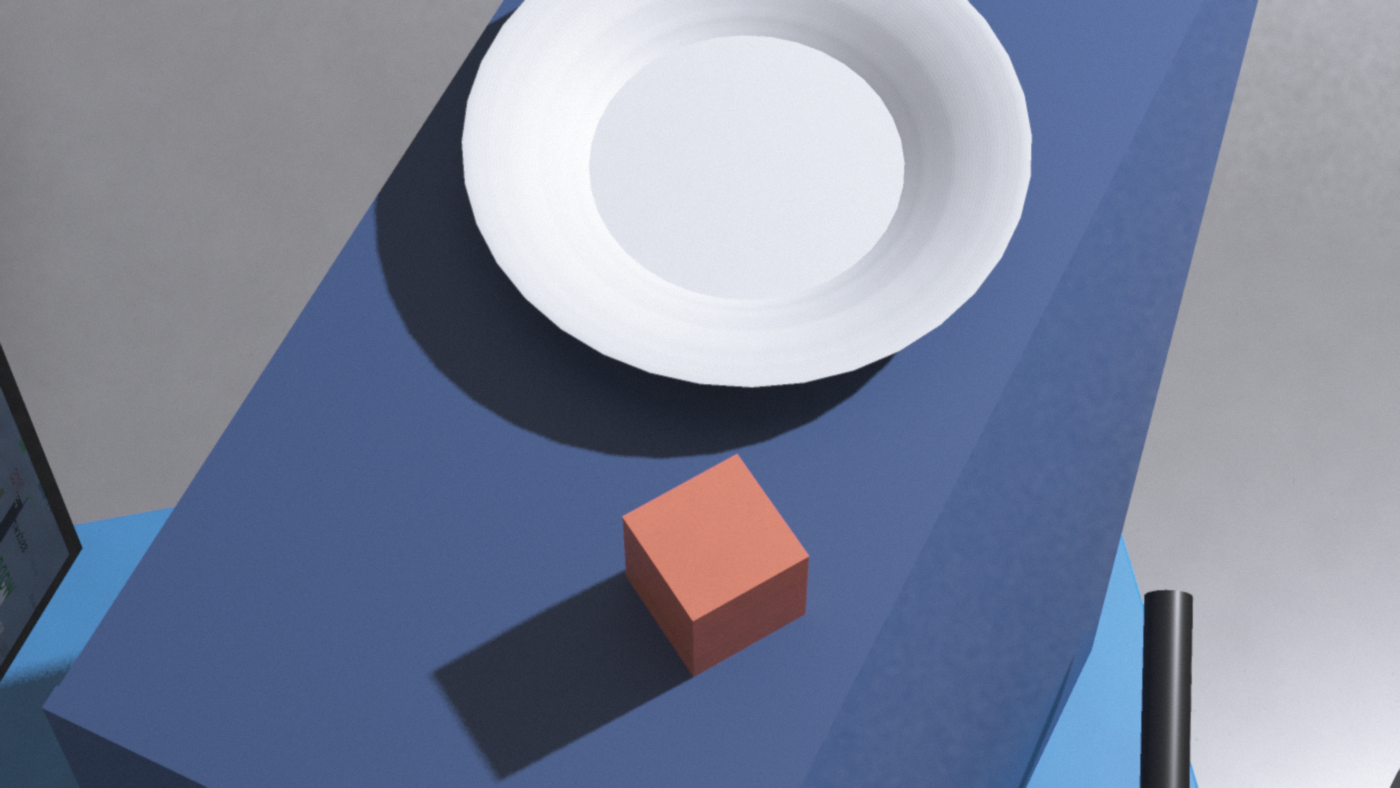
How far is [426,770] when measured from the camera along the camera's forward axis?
2.589 ft

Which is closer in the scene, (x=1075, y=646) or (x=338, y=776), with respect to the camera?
(x=338, y=776)

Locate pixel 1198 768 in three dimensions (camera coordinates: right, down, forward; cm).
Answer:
(39.5, 29.7, 245.3)

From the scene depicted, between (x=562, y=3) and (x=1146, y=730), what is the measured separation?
0.59m

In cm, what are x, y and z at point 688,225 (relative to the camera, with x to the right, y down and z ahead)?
(-0.3, -4.7, 86.4)

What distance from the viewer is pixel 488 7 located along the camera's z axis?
9.246 ft

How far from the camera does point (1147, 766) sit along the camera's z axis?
4.445 feet

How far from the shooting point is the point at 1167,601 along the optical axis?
1.37 metres

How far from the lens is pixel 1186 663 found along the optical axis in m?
1.37

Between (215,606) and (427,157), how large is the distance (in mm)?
149

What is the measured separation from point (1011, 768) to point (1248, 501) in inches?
49.86

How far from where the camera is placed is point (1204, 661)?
8.196 ft

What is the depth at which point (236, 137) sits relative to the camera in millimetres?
2750

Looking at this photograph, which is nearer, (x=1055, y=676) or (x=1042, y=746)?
(x=1055, y=676)

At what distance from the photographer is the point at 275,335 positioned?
2.65 metres

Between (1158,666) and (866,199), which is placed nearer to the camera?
(866,199)

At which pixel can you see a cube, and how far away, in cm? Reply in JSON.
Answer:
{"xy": [715, 564], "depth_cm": 77.9}

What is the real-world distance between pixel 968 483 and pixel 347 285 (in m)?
0.18
